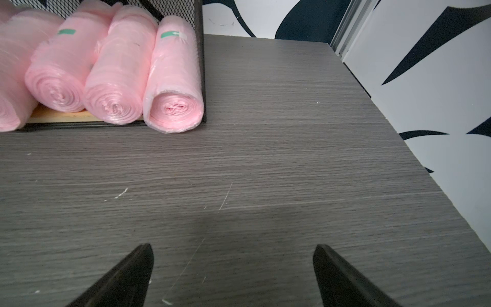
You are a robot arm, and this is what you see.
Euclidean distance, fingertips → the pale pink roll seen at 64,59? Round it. 21 centimeters
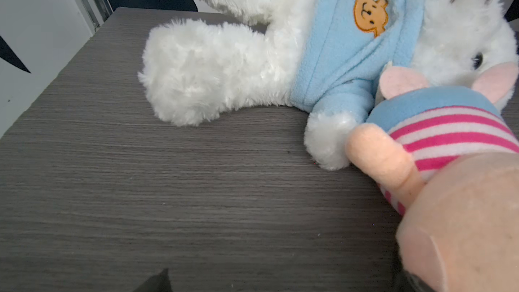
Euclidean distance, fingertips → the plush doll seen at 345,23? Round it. 17 centimeters
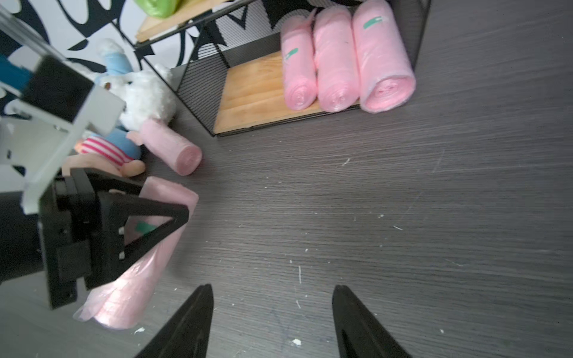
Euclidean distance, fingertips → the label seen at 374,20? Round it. 30 centimeters
